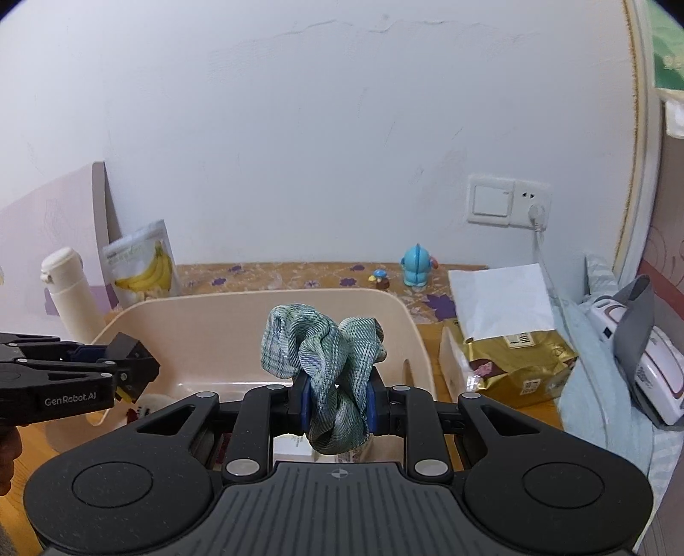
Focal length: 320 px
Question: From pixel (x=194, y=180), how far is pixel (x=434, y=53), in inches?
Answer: 20.0

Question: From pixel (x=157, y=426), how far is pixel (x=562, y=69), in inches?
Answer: 27.5

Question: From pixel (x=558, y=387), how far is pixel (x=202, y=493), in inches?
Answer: 14.1

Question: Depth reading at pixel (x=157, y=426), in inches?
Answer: 2.8

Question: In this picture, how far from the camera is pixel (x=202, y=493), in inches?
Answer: 1.8

